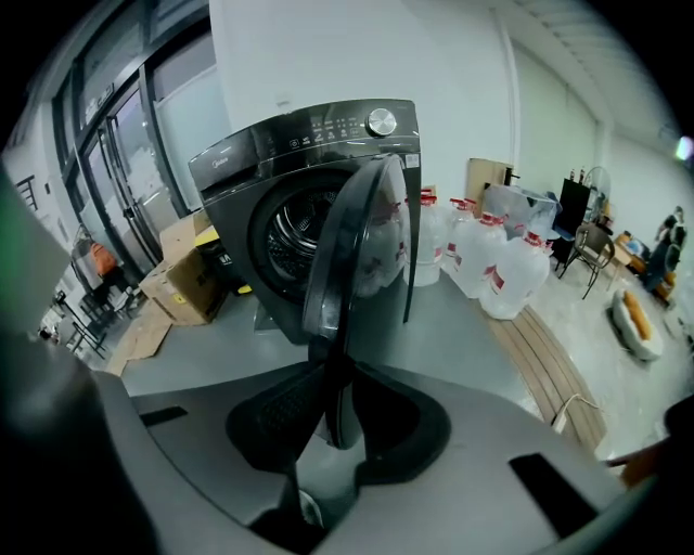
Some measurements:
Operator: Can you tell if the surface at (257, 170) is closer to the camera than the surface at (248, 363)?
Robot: yes
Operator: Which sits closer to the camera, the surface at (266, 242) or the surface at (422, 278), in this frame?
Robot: surface at (266, 242)
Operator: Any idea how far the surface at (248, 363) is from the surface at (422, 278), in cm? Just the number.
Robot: 106.7
